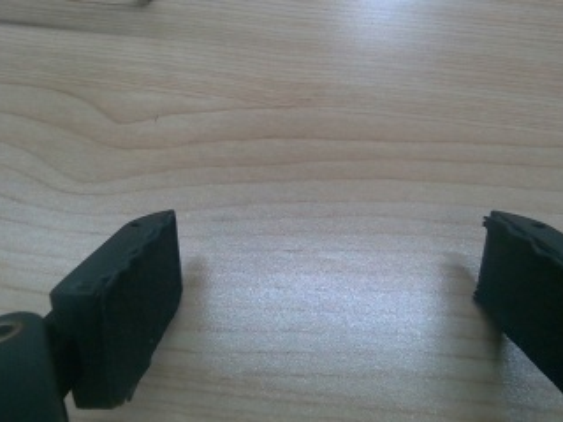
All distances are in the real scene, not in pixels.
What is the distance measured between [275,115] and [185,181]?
39 millimetres

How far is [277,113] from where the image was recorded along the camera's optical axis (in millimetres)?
135

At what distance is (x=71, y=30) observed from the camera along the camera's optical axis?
159 millimetres

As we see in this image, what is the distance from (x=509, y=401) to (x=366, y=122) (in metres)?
0.09

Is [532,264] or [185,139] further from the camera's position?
[185,139]

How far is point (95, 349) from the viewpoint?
62 mm

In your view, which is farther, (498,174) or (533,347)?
(498,174)

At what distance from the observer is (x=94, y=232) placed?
0.11 metres

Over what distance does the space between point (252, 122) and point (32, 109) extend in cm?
7.9

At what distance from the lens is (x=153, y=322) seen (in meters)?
0.08

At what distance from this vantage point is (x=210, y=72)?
5.72 inches

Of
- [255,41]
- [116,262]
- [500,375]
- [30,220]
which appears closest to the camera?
[116,262]

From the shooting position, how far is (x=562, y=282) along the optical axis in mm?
64

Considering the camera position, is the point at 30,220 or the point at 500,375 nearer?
the point at 500,375

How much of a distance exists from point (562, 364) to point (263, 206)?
81 millimetres

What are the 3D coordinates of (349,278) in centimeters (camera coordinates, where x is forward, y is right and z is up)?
(10.5, 1.9, -1.9)

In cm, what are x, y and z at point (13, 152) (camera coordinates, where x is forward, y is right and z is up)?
(13.0, -8.9, 2.0)

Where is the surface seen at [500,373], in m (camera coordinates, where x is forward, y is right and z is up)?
(0.092, 0.054, -0.040)

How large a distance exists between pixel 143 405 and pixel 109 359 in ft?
0.12

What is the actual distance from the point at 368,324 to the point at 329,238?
26 mm

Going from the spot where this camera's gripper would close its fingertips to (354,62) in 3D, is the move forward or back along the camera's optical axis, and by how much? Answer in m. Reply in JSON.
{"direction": "forward", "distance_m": 0.034}

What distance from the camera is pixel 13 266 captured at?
110 millimetres

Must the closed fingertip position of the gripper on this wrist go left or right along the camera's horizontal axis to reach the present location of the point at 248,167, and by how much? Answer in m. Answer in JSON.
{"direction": "left", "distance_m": 0.024}

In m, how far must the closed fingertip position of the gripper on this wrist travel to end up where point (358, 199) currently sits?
0.01

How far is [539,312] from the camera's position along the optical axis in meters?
0.07

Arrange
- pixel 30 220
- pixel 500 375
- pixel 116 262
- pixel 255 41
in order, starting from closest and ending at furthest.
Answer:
pixel 116 262 → pixel 500 375 → pixel 30 220 → pixel 255 41

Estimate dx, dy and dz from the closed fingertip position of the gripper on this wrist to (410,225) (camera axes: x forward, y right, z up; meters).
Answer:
(0.000, 0.025, 0.002)
